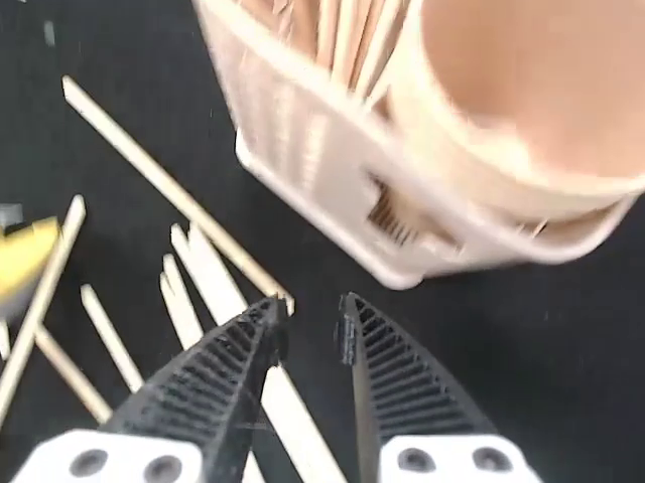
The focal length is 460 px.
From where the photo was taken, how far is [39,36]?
0.264 m

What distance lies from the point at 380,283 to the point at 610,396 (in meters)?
0.151

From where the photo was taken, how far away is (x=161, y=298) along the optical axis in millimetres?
259

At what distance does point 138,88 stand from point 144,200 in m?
0.066

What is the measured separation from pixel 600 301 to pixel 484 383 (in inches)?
3.37

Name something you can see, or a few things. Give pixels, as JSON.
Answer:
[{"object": "basket", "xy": [333, 171]}]

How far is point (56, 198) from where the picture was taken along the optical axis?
0.260 metres

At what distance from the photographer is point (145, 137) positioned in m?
0.265

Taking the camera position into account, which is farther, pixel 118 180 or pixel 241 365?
pixel 118 180

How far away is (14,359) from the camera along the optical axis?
251mm

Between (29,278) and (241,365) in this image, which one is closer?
(241,365)

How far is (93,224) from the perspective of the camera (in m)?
0.260

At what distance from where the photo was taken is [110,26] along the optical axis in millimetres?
268

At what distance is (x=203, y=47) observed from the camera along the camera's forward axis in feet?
0.889

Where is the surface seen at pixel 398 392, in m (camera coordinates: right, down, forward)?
(0.016, 0.031, 0.090)

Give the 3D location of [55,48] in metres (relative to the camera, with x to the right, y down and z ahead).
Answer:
(-0.151, -0.108, 0.265)

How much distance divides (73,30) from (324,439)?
27.6cm
